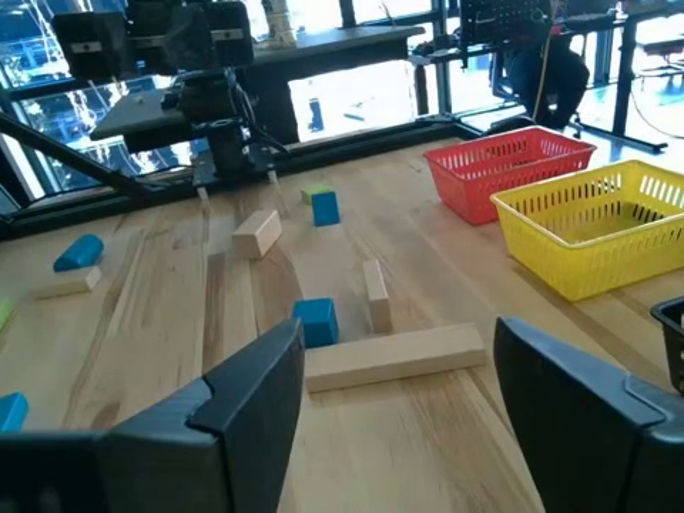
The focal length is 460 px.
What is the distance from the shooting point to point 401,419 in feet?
0.912

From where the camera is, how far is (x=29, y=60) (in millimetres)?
3030

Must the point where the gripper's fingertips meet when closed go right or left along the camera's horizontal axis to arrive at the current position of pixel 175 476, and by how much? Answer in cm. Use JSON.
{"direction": "left", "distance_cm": 3.2}

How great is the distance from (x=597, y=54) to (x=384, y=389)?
13.389ft

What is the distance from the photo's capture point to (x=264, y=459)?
7.7cm

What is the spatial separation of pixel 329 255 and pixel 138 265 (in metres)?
0.225

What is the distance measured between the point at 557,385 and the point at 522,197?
0.359m

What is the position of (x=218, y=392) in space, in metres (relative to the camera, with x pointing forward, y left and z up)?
(0.070, 0.018, -0.020)

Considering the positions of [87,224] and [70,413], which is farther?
[87,224]

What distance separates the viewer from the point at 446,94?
10.581 feet

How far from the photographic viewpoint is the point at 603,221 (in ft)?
1.402

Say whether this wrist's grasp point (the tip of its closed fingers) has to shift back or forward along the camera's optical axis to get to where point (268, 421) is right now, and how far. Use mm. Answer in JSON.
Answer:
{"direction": "back", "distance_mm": 31}

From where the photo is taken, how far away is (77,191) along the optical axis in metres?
0.789

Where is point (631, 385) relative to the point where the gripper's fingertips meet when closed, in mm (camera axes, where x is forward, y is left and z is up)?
(-40, -30, -1)

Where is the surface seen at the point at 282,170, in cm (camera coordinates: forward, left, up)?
(74.2, 9.4, 13.8)

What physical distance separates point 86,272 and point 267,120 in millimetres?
672

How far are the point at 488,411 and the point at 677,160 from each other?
3125 millimetres

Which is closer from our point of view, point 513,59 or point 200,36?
point 200,36

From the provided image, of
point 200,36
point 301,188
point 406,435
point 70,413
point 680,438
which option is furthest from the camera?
point 301,188

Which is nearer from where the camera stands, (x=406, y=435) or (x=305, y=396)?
(x=406, y=435)

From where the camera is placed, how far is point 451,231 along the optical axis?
478 millimetres

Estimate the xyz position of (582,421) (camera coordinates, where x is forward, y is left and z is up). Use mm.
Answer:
(69, -37, -25)

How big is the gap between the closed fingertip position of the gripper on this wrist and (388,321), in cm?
24.6

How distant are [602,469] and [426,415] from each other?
0.733ft

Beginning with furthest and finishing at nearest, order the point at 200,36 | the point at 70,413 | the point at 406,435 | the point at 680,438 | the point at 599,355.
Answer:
the point at 200,36
the point at 70,413
the point at 599,355
the point at 406,435
the point at 680,438

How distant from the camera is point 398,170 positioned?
2.200ft

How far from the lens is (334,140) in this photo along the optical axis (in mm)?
813
